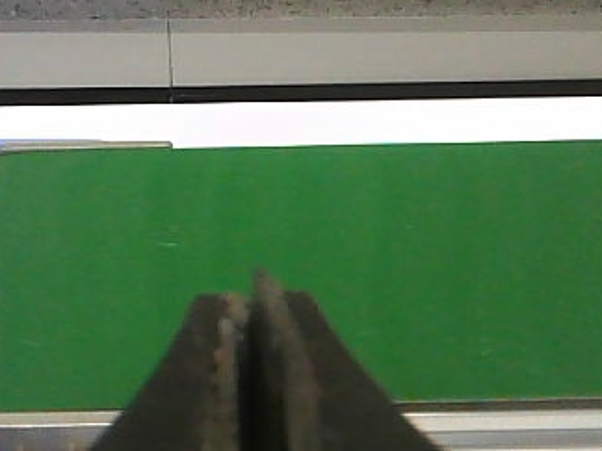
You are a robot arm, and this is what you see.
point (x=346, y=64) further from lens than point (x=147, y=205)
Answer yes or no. Yes.
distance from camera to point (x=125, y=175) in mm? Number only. 365
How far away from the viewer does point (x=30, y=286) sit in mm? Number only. 307
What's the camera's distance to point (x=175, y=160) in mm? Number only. 376
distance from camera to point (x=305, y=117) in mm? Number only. 560
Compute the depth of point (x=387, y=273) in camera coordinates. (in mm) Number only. 318
